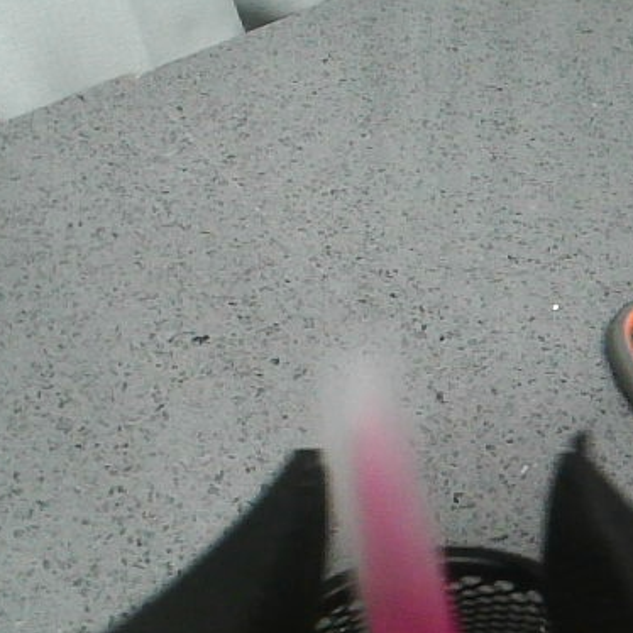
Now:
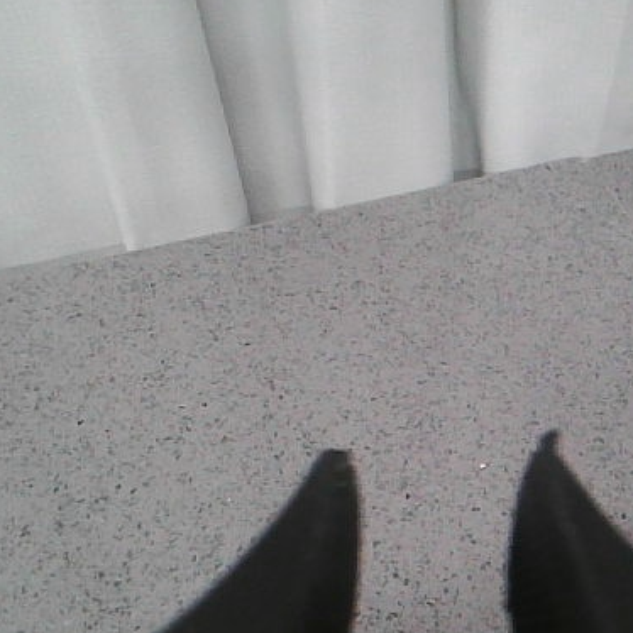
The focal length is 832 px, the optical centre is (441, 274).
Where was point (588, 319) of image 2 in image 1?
[120, 301]
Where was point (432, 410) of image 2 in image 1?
out of view
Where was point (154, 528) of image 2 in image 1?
out of view
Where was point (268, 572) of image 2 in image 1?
on the gripper
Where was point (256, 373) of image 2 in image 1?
out of view
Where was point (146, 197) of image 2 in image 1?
out of view
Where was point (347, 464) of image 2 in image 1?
on the gripper
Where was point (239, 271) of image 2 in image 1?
out of view
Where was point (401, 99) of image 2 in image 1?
out of view
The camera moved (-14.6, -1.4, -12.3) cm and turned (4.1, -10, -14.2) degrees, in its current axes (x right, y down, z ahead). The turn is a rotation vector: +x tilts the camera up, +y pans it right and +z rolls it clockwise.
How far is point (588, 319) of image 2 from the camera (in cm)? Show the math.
Match in image 1: (120, 301)
Lens distortion: small
With the camera's turn undone = (120, 301) rotated by (-4.1, 10, 14.2) degrees = (272, 299)
Parallax in x = 272 - 588 = -316 px
Pixels from centre = 272 - 441 = -169 px
Depth = (focal length * move right - pixels from centre * move ahead) / parallax = (832 * (-14.6) - (-169) * (-12.3)) / (-316) = (-12147.2 - 2078.7) / (-316) = -14225.9 / (-316) = 45.0 cm
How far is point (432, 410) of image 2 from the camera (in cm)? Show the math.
Match in image 1: out of view, so can't triangulate
Depth: about 40.4 cm
